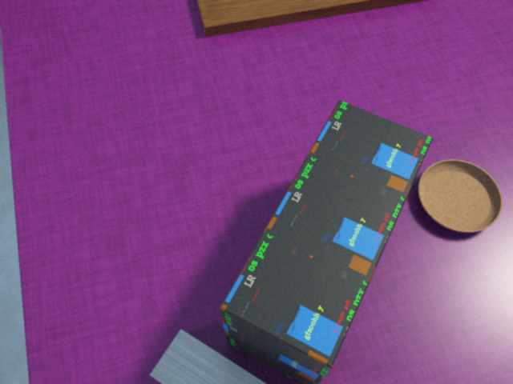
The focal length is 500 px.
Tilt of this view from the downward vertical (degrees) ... 28
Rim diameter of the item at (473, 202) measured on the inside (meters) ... 0.053
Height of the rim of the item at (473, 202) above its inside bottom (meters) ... 0.007
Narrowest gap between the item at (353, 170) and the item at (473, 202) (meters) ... 0.013
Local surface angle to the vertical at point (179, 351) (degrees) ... 90
